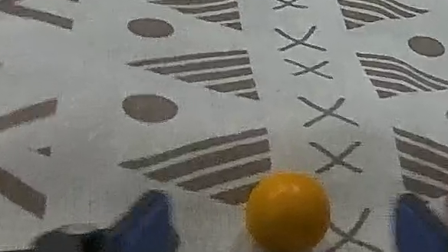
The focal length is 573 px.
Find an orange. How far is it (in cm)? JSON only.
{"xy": [288, 212], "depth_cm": 15.6}
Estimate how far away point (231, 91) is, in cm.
20.8
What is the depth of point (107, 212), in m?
0.16
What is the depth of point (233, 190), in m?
0.17
